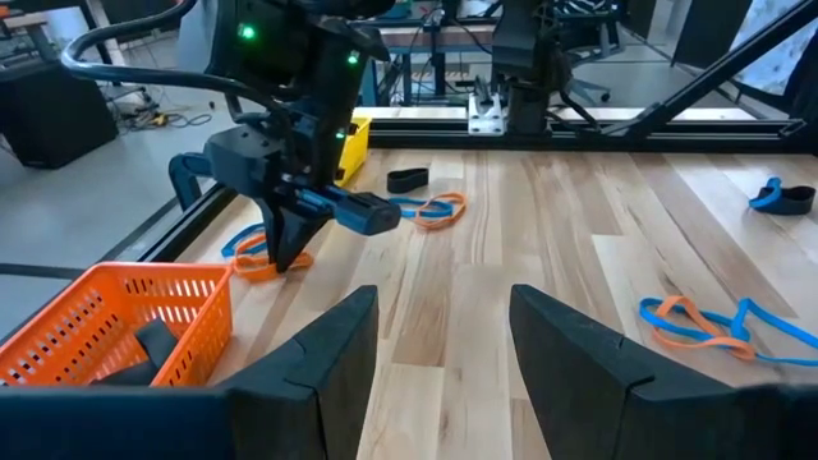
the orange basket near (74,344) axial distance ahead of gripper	14.5 centimeters.
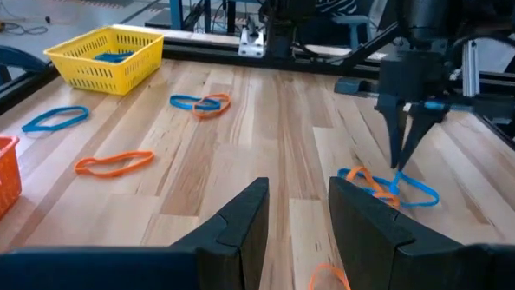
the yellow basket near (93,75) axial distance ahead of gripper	31.0 centimeters.
